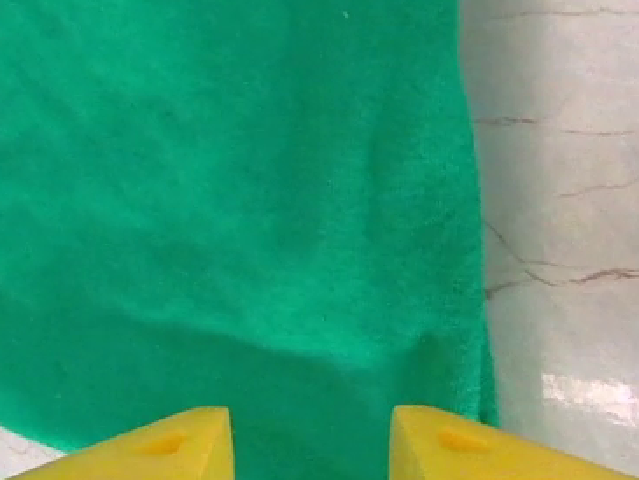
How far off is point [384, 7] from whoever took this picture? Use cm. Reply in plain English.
Judging by eye, point [384, 7] is 11.1 centimeters from the camera.
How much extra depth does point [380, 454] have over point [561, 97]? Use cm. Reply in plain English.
Relative to the camera, point [380, 454] is deeper than point [561, 97] by 3.2 centimeters.
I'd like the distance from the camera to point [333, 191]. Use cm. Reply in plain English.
The z-distance from the camera to point [333, 191] is 12.6 centimeters.
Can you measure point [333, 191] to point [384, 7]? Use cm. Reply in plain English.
The distance of point [333, 191] from point [384, 7] is about 3.4 centimeters.
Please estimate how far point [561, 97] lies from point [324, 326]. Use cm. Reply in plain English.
distance from point [561, 97] to point [324, 326] is roughly 6.2 centimeters
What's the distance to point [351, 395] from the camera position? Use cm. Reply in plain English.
Along the camera's viewing axis, point [351, 395] is 14.0 centimeters out.
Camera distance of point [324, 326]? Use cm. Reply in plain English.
Point [324, 326] has a depth from the camera of 13.7 centimeters.
